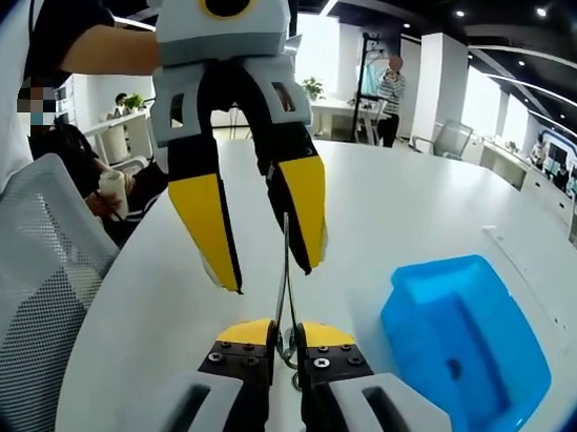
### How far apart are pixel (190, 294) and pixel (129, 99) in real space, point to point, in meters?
3.827 m.

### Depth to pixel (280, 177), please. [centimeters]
9.5 cm.

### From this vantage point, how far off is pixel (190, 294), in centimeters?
18.1 cm.

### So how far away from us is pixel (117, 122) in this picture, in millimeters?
2012 mm.

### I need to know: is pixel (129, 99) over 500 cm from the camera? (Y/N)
N.

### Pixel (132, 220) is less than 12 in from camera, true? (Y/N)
N.

